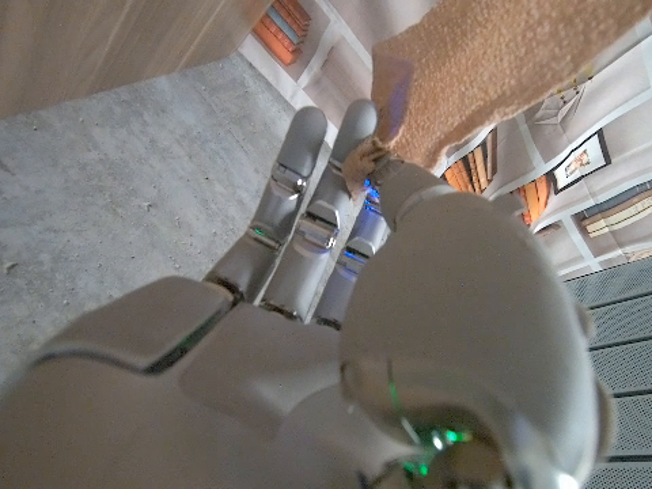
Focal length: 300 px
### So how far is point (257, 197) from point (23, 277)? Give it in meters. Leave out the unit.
0.327

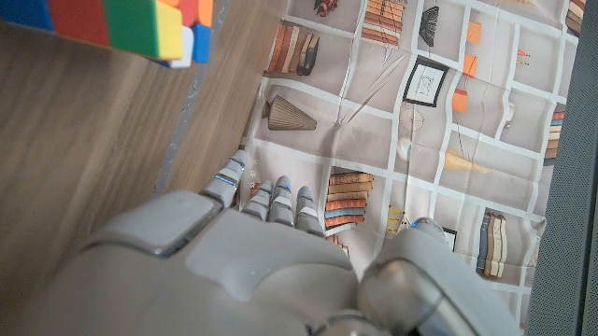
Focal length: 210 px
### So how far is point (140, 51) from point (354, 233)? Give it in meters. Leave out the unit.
0.518

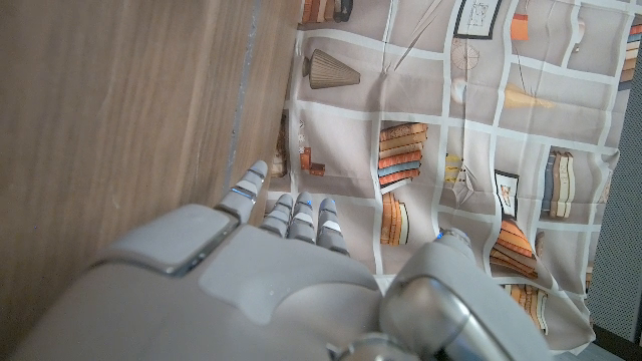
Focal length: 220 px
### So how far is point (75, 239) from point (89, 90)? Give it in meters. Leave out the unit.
0.053

